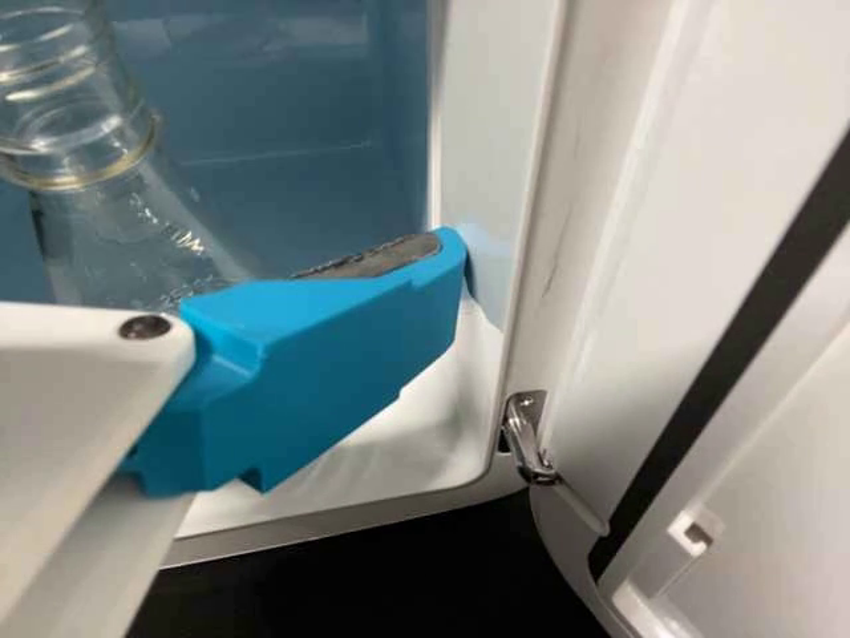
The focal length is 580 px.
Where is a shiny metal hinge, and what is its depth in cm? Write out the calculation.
Pixel: (523, 408)
Endpoints: (520, 392), (536, 484)
Size in pixels = sqrt((536 - 520)**2 + (484 - 392)**2) = 93 px
Physical size ~ 2.6 cm
Depth = focal length * physical size / size in pixels = 580 * 2.6 / 93 = 16.2 cm
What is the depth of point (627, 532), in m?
0.146
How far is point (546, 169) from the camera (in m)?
0.105
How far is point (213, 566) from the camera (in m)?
0.209
